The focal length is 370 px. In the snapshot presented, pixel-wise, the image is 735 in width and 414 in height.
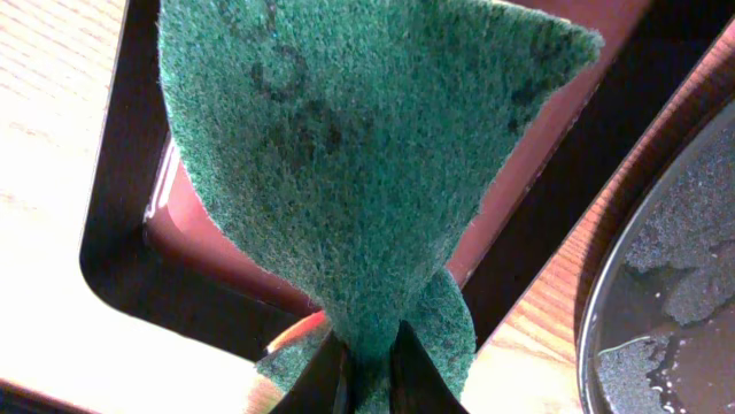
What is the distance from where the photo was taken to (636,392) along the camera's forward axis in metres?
0.235

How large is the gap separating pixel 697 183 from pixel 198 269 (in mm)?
265

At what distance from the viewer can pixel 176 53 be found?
70mm

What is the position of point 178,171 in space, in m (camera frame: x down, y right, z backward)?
(-0.018, -0.099, -0.191)

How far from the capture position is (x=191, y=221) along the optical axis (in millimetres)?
201

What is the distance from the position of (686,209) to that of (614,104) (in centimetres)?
7.8

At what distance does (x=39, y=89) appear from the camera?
0.178 metres

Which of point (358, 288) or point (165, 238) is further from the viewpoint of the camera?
point (165, 238)

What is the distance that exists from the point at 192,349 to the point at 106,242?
9.4 cm

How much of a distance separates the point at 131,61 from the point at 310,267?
122mm

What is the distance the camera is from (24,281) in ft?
0.726

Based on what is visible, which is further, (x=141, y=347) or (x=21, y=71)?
(x=141, y=347)

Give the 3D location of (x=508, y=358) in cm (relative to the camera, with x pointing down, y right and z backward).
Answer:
(9.4, 8.6, -23.2)

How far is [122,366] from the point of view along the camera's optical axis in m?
0.245

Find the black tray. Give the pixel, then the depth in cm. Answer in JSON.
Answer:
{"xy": [665, 286], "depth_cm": 20.5}

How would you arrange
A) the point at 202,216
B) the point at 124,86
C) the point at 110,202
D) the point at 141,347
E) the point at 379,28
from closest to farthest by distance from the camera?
the point at 379,28 < the point at 124,86 < the point at 110,202 < the point at 202,216 < the point at 141,347

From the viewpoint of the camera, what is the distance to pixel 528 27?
0.061m

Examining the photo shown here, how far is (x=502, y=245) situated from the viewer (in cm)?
19.1
